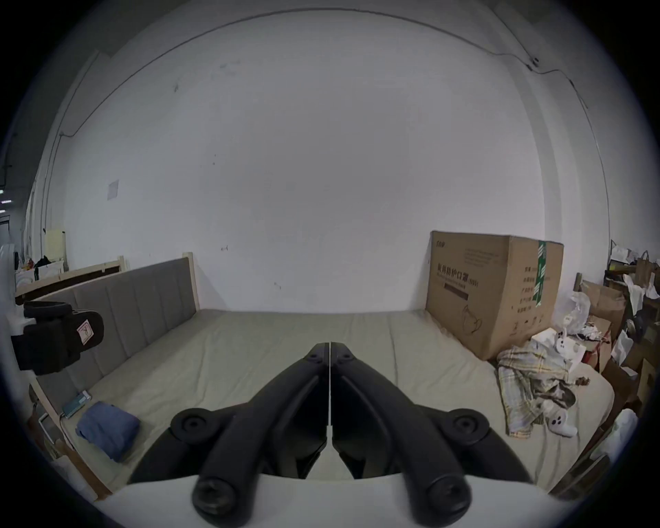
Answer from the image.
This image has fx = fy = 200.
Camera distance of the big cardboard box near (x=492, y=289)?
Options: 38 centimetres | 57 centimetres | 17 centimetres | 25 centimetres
57 centimetres

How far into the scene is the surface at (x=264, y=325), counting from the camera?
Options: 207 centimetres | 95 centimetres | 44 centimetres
95 centimetres

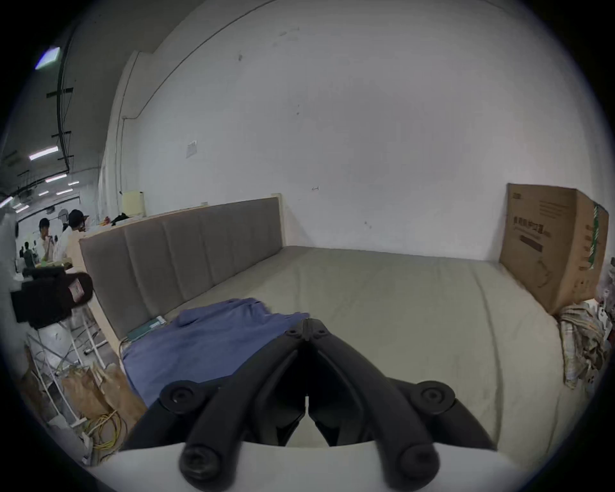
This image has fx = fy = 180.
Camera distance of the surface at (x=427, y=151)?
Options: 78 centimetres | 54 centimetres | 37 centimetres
78 centimetres

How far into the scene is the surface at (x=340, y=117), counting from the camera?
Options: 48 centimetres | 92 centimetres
92 centimetres

